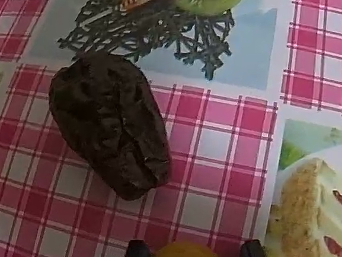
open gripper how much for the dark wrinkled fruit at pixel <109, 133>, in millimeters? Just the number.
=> 34
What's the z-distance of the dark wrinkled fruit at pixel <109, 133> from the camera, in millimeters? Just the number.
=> 119
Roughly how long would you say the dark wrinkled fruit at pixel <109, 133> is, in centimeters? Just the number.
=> 5.4
